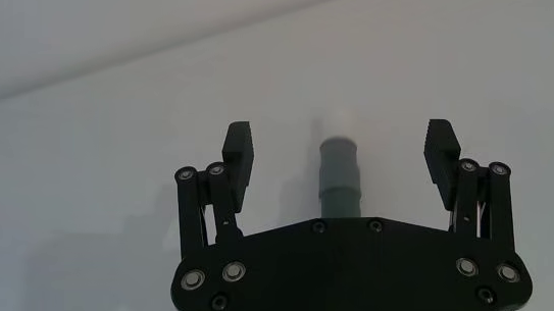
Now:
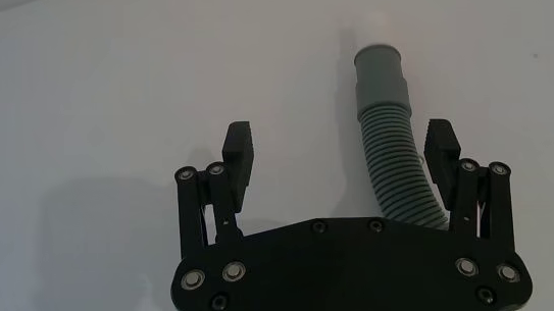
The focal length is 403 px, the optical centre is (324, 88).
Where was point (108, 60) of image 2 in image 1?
[118, 137]
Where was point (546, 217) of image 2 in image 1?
hidden
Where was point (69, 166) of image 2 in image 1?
[81, 232]
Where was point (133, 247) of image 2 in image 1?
[131, 305]
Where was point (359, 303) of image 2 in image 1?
on the gripper
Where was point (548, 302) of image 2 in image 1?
out of view
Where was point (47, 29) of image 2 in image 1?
[67, 107]
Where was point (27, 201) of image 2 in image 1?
[42, 263]
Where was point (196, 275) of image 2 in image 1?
on the gripper
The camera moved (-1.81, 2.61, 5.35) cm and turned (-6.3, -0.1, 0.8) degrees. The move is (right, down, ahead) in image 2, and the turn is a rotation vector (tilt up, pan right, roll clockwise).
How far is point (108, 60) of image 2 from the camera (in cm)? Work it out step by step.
Same point in image 1: (118, 137)
Lens distortion: small
With the camera's turn undone = (118, 137) rotated by (6.3, 0.1, -0.8) degrees = (121, 95)
Disparity in y = 95 - 60 = 35 px
Pixels from centre = 95 - 88 = 7 px
Depth = (focal length * move down - pixels from centre * move ahead) / disparity = (403 * 2.61 - 7 * 5.35) / 35 = (1051.83 - 37.45) / 35 = 1014.38 / 35 = 29.0 cm
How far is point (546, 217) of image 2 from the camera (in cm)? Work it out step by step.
Same point in image 1: hidden, so can't triangulate
Estimated depth: about 18.7 cm
